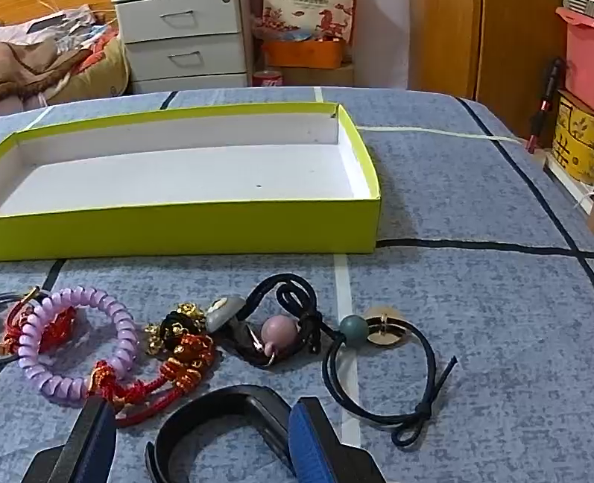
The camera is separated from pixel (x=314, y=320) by 19 cm.
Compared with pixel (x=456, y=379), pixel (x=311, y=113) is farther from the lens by 17 cm.
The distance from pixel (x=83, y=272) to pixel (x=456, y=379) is 19 cm.
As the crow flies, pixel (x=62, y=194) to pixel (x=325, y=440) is 28 cm.
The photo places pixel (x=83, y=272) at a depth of 23 cm.
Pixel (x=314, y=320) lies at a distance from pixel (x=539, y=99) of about 112 cm.
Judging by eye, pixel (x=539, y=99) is 102 cm from the camera.
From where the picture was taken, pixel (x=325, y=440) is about 9 cm away.
